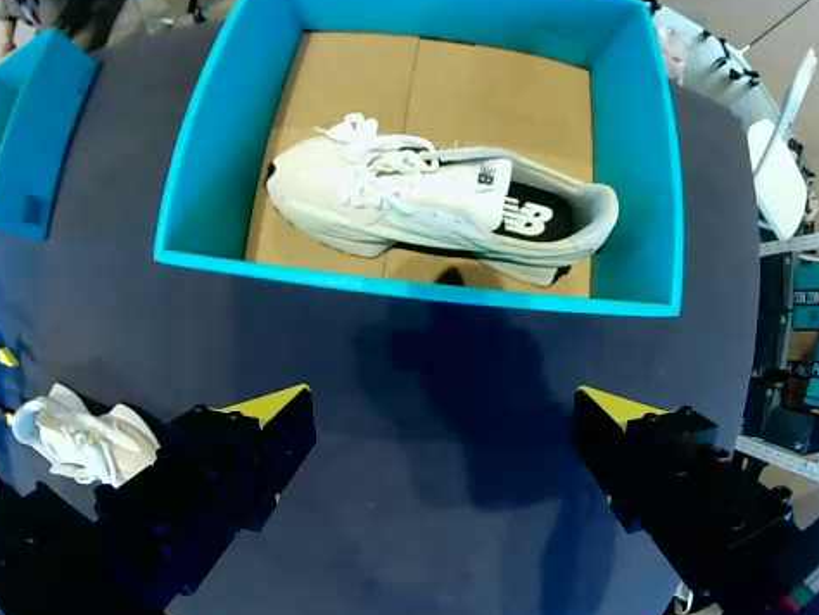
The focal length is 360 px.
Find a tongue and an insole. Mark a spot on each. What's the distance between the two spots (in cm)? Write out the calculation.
Tongue: pixel (472, 189), depth ≈ 24.2 cm
Insole: pixel (536, 215), depth ≈ 31.1 cm
Gap in the image plane ≈ 6.2 cm
Depth gap = 31.1 - 24.2 = 6.9 cm
Total distance = √(gap in the image plane² + depth gap²) = √(6.2² + 6.9²) = 9.3 cm
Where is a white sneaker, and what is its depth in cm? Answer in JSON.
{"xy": [363, 190], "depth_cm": 25.9}
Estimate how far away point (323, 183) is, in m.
0.27
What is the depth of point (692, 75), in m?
1.36
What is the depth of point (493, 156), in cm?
25.3
